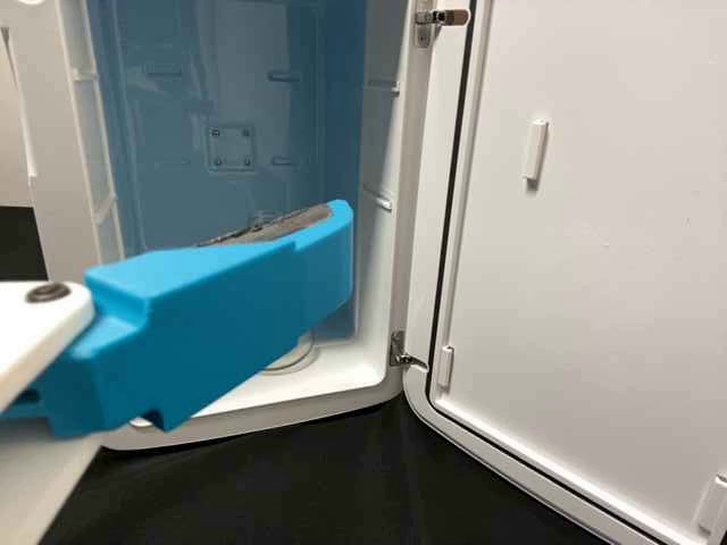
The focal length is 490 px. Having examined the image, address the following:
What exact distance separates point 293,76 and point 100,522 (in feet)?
1.39

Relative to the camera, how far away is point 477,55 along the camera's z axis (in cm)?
31.7

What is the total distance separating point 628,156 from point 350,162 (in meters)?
0.26

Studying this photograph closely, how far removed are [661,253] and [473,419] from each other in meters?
0.18

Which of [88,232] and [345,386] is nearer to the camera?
[88,232]

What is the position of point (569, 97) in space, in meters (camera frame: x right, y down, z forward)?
(0.119, -0.100, 0.283)

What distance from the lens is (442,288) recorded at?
1.231 ft

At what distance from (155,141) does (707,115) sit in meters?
0.46

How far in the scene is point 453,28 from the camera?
32.6 cm

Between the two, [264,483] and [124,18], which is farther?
[124,18]

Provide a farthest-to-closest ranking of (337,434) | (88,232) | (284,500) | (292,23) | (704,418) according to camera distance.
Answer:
(292,23) → (337,434) → (284,500) → (88,232) → (704,418)

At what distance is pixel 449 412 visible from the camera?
0.40 m

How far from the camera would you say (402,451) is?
0.40m

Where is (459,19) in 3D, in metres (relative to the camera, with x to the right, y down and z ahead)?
(0.064, -0.163, 0.321)

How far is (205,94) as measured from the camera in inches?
19.54

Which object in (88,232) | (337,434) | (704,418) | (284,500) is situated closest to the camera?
(704,418)

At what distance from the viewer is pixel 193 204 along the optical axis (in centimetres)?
53.5

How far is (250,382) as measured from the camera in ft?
1.44

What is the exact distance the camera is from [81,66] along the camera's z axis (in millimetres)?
312

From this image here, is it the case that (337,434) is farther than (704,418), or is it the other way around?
(337,434)

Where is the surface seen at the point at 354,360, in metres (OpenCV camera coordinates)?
(-0.004, 0.084, 0.473)

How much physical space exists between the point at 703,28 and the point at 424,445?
328 mm

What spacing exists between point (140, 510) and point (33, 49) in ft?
0.98
